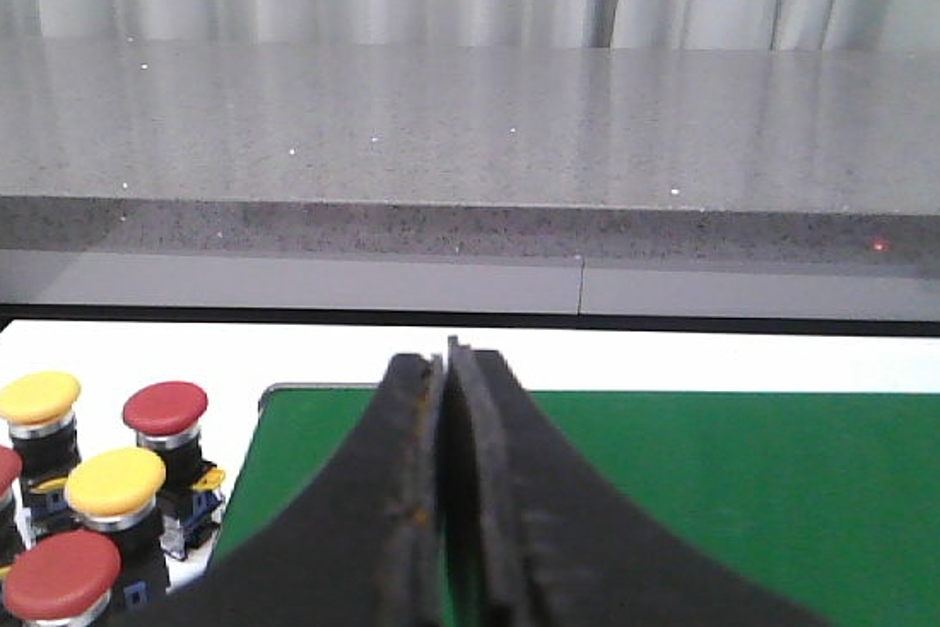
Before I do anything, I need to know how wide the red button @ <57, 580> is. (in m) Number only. 0.04
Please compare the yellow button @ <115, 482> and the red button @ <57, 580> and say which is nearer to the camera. red button
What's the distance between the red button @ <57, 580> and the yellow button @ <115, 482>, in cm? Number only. 5
